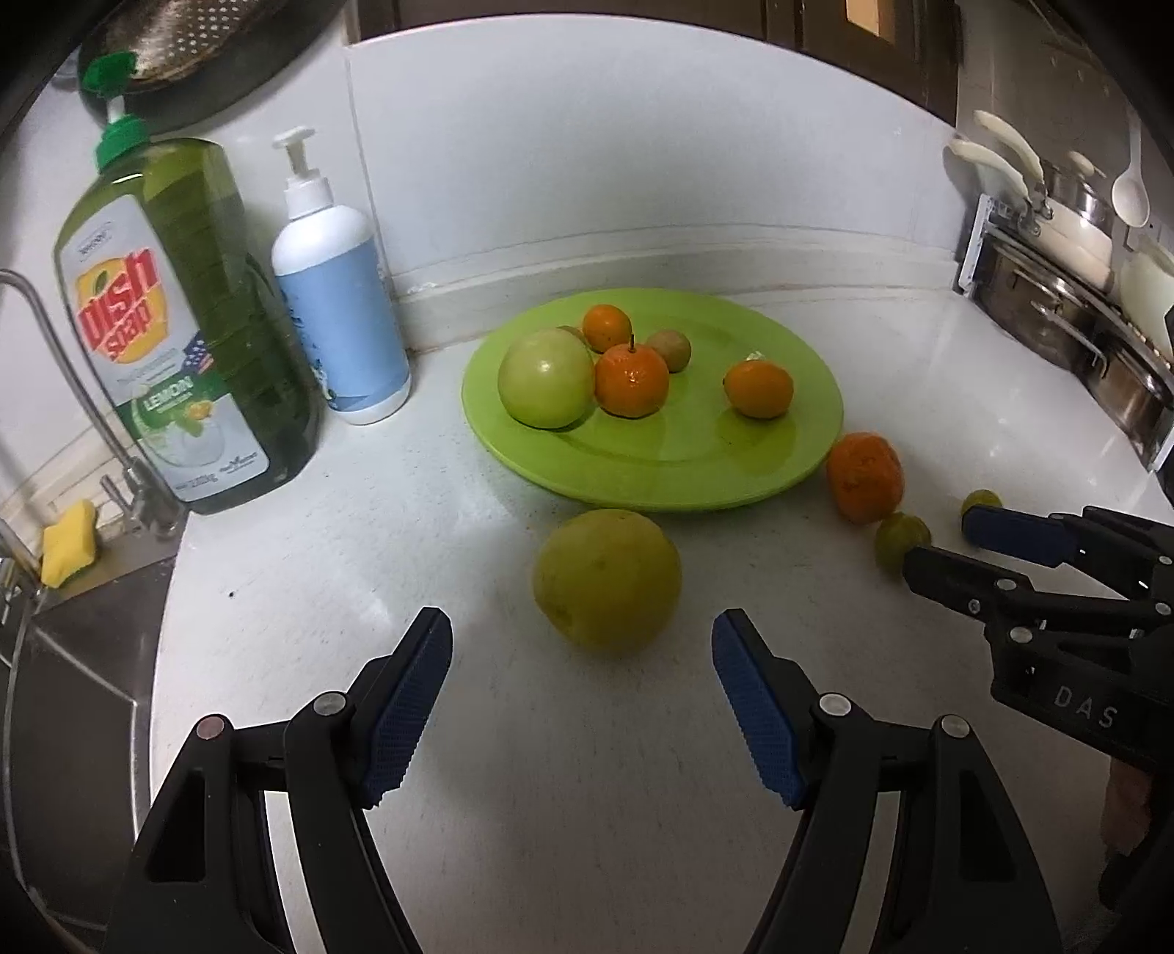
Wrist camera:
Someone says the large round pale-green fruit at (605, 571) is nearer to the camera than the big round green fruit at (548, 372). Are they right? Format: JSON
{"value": "yes"}
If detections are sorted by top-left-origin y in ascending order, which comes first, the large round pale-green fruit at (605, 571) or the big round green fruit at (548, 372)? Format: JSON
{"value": "the big round green fruit"}
